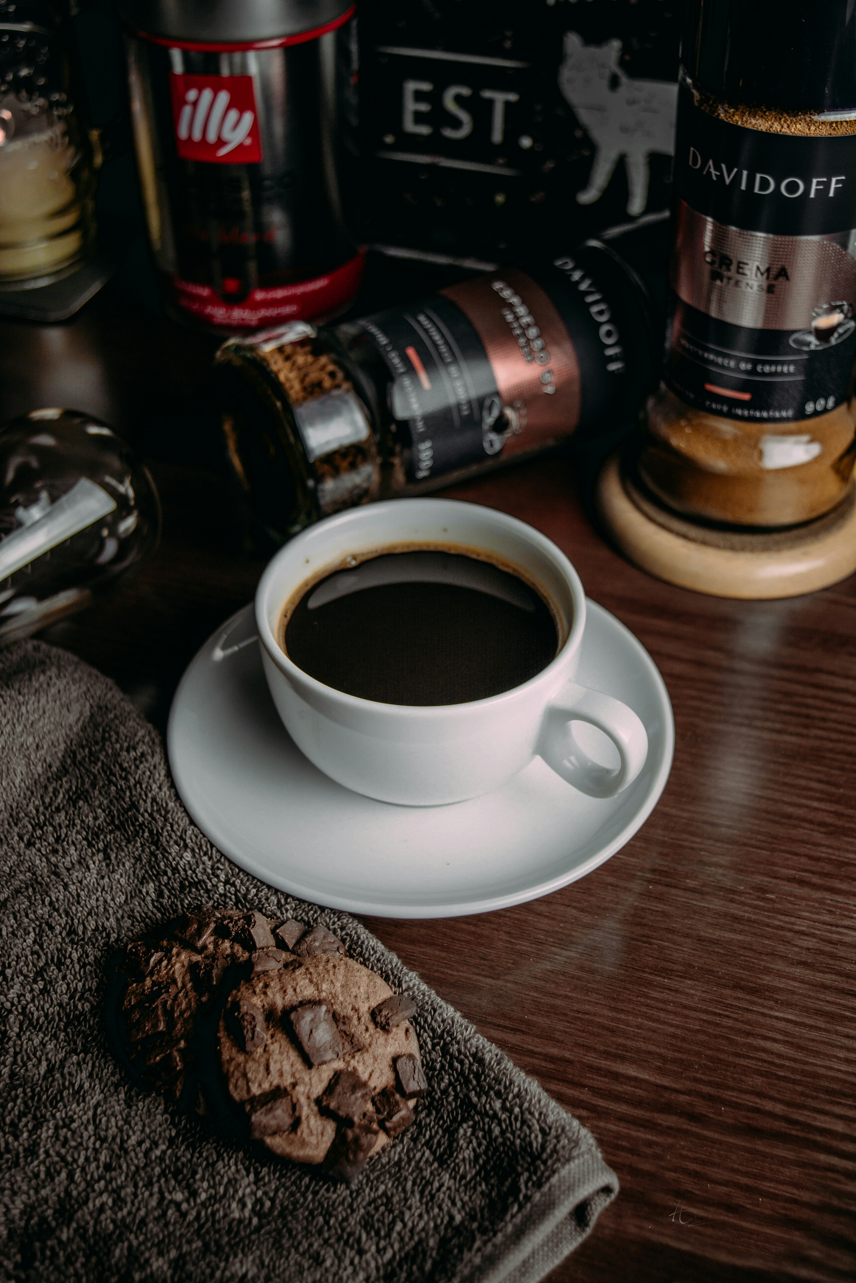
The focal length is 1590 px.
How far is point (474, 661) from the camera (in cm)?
47.1
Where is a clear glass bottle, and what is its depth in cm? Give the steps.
Pixel: (435, 384)
Edges: (227, 449), (651, 314)
Span in the image = sqrt((651 - 227)^2 + (449 - 314)^2) = 445 px
True span ≈ 15.8 cm
Distance = focal length * true span / span in the image = 1590 * 15.8 / 445 = 56.5 cm
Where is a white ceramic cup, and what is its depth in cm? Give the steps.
Pixel: (444, 730)
Edges: (267, 572), (633, 776)
Span in the image = sqrt((633 - 267)^2 + (776 - 572)^2) = 419 px
True span ≈ 11.8 cm
Distance = focal length * true span / span in the image = 1590 * 11.8 / 419 = 44.8 cm
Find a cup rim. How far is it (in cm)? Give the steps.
Pixel: (416, 708)
Edges: (257, 618), (583, 600)
Span in the image = sqrt((583 - 257)^2 + (618 - 600)^2) = 326 px
True span ≈ 9.4 cm
Distance = focal length * true span / span in the image = 1590 * 9.4 / 326 = 45.8 cm
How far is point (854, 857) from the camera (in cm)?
46.8
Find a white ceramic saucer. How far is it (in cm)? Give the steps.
Pixel: (390, 837)
Edges: (179, 787), (656, 802)
Span in the image = sqrt((656 - 179)^2 + (802 - 787)^2) = 477 px
True span ≈ 13.7 cm
Distance = focal length * true span / span in the image = 1590 * 13.7 / 477 = 45.7 cm
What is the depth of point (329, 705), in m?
0.434
